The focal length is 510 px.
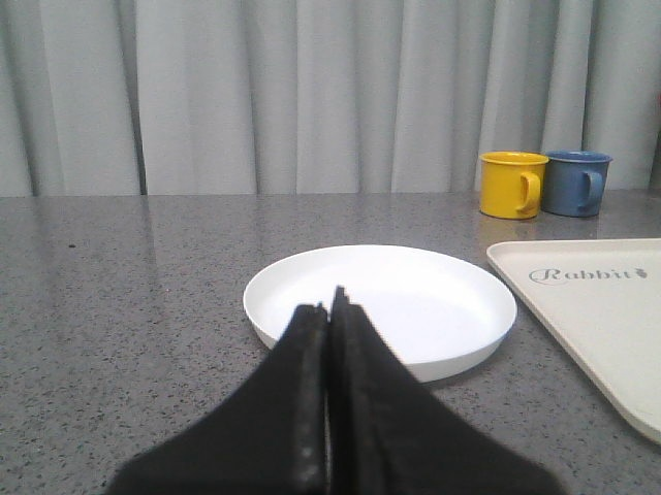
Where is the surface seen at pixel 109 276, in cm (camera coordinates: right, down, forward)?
(-19.0, 4.5, 43.8)

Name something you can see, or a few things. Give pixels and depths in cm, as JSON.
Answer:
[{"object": "plate", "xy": [414, 299], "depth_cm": 38.8}]

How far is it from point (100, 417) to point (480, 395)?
0.20 m

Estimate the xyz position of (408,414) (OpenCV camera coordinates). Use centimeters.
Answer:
(1.1, 2.7, 7.3)

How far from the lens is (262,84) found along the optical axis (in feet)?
2.23

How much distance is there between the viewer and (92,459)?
23.3cm

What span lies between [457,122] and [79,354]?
22.00 inches

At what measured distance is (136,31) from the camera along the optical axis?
25.22 inches

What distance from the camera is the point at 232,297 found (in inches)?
15.63

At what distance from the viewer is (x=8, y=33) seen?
64.8cm

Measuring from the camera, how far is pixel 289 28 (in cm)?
65.6

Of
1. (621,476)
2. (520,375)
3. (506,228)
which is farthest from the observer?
(506,228)

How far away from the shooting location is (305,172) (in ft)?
2.33

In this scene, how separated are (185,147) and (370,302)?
41.4cm

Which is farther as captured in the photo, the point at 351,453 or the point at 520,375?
the point at 520,375

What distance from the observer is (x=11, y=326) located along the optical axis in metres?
0.35

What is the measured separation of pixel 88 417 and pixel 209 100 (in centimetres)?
48.6

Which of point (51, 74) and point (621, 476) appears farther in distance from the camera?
point (51, 74)
